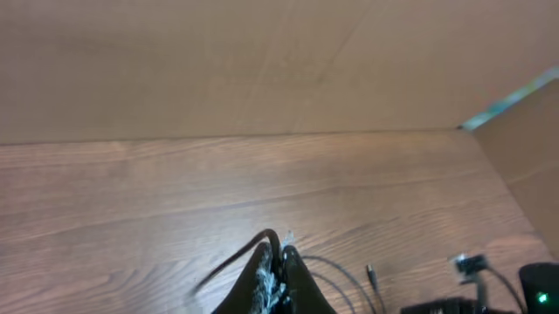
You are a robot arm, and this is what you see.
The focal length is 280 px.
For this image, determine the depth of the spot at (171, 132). about 0.592 meters
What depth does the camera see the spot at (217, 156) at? about 0.629 meters
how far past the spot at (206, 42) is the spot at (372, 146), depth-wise about 0.389 meters
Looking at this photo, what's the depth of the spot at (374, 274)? about 0.615 meters
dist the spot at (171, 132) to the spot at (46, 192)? about 0.235 meters
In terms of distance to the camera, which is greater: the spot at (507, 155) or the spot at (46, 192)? the spot at (507, 155)
